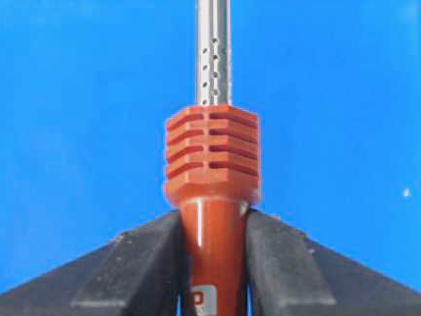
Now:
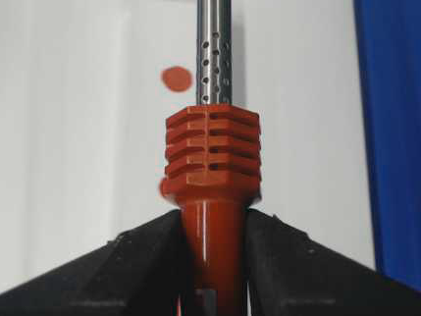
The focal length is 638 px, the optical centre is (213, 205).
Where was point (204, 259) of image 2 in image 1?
moved
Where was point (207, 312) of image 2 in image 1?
moved
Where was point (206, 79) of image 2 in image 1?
moved
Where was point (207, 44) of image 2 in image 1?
moved
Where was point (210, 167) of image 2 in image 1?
moved
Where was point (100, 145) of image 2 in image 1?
out of view
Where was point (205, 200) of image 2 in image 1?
moved
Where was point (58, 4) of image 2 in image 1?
out of view
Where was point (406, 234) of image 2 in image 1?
out of view
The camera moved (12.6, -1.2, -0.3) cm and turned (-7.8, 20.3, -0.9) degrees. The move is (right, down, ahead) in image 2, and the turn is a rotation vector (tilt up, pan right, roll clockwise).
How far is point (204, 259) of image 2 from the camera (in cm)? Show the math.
In image 1: it moved, so can't triangulate
Estimated depth ≈ 14.7 cm
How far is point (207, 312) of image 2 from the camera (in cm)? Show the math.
In image 1: it moved, so can't triangulate
Estimated depth ≈ 14.5 cm
